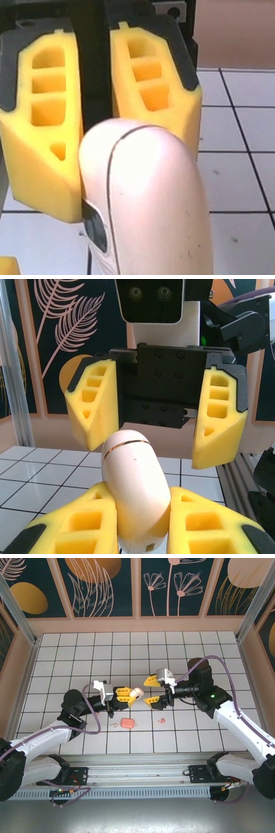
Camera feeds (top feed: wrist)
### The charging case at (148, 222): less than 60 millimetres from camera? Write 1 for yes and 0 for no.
0

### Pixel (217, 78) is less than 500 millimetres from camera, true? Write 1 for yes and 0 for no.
0

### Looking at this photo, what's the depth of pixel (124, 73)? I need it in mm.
140

